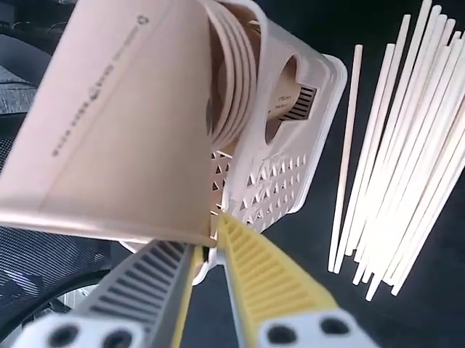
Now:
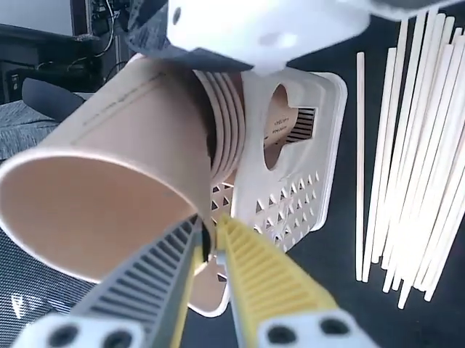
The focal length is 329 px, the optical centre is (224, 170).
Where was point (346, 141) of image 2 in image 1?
[334, 131]
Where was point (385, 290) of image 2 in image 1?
[355, 282]
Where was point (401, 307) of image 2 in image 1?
[368, 299]
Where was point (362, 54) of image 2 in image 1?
[360, 47]
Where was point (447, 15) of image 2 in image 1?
[448, 17]
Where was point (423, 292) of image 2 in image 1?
[391, 286]
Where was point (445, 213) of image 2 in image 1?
[422, 211]
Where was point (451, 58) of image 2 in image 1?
[447, 60]
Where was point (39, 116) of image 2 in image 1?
[11, 77]
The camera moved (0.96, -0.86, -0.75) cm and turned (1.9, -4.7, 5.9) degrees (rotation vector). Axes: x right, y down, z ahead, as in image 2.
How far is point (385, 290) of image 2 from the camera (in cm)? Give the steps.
Same point in image 1: (355, 282)
Lens distortion: small
With the camera's turn undone = (355, 282) rotated by (-1.9, 4.7, -5.9) degrees = (401, 283)
Shift in x = 401 - 385 = 16 px
Pixels from centre = 401 - 224 = 177 px
Depth = (focal length * move right - pixels from centre * move ahead) / shift = (329 * 0.96 - 177 * (-0.75)) / 16 = (315.84 - (-132.75)) / 16 = 448.59 / 16 = 28.0 cm
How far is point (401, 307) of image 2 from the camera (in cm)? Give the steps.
Same point in image 1: (368, 299)
Lens distortion: small
With the camera's turn undone = (368, 299) rotated by (-1.9, 4.7, -5.9) degrees = (418, 300)
Shift in x = 418 - 401 = 17 px
Pixels from centre = 418 - 224 = 194 px
Depth = (focal length * move right - pixels from centre * move ahead) / shift = (329 * 0.96 - 194 * (-0.75)) / 17 = (315.84 - (-145.5)) / 17 = 461.34 / 17 = 27.1 cm
